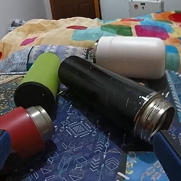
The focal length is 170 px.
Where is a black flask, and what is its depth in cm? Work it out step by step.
Location: (113, 101)
Edge pixels: (103, 112), (127, 78)
Size in pixels = sqrt((127 - 103)^2 + (112 - 78)^2) = 42 px
Real size ≈ 5.2 cm
Depth = focal length * real size / size in pixels = 170 * 5.2 / 42 = 21.0 cm
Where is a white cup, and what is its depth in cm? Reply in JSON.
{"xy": [130, 60], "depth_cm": 29.2}
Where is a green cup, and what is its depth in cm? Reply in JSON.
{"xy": [37, 84], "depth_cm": 23.2}
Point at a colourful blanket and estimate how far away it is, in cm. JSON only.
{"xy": [168, 32], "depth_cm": 69.7}
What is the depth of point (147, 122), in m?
0.160
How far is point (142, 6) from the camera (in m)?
1.517
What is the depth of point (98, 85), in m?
0.221
